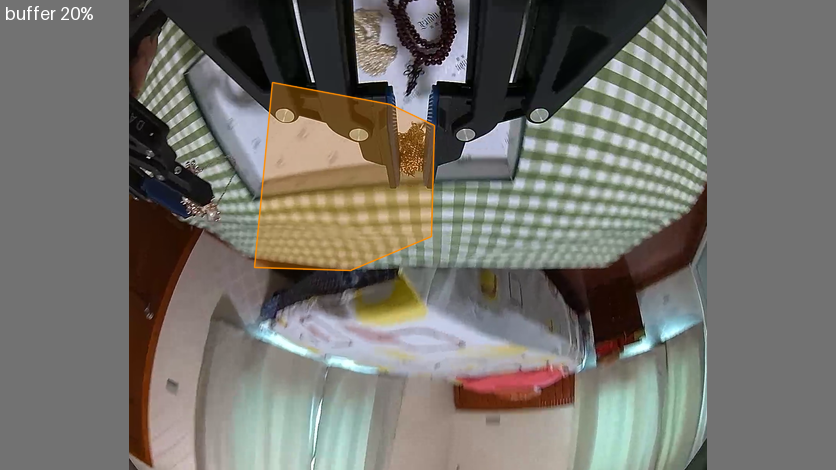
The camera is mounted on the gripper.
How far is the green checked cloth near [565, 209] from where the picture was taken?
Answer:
282 millimeters
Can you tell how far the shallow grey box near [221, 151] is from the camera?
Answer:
200 millimeters
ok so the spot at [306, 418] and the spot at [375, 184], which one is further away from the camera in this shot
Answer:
the spot at [306, 418]
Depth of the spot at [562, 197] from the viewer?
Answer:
267 millimeters
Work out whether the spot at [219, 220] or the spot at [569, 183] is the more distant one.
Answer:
the spot at [219, 220]
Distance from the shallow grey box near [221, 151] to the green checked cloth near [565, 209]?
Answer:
451 millimeters
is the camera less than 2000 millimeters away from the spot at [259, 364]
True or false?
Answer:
true
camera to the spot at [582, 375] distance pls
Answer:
1404 millimeters
